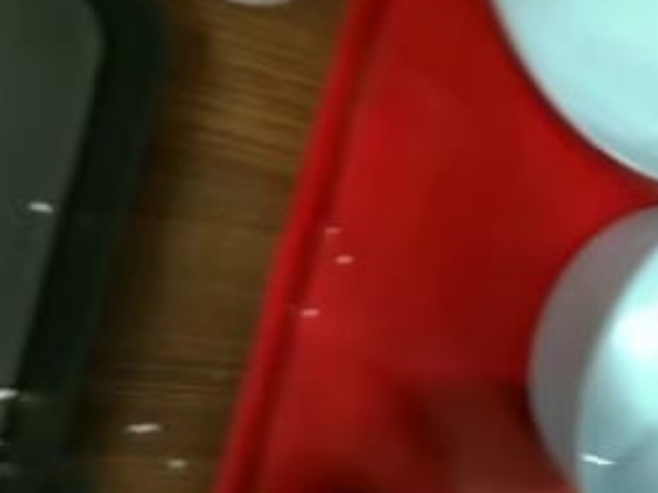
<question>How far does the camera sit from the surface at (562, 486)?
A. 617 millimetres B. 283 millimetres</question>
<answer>B</answer>
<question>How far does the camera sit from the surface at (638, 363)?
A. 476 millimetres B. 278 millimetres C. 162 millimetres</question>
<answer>B</answer>
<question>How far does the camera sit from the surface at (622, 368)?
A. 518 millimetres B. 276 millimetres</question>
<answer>B</answer>
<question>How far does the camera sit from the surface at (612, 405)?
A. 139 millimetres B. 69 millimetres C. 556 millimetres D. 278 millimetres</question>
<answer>D</answer>
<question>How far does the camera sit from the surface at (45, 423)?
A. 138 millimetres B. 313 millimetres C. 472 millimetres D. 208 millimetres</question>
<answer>D</answer>
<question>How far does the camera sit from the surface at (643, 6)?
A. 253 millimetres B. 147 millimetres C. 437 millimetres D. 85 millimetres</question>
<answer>A</answer>
